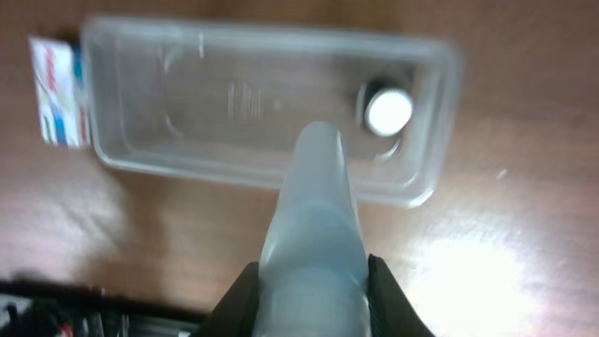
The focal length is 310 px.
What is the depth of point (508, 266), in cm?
36.5
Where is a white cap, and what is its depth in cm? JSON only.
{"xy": [389, 106], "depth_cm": 22.8}
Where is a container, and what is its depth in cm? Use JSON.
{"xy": [211, 90], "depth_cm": 36.4}
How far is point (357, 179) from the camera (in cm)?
36.5
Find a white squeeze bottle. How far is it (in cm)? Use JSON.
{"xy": [313, 274], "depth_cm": 8.0}
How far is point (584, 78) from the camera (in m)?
0.301
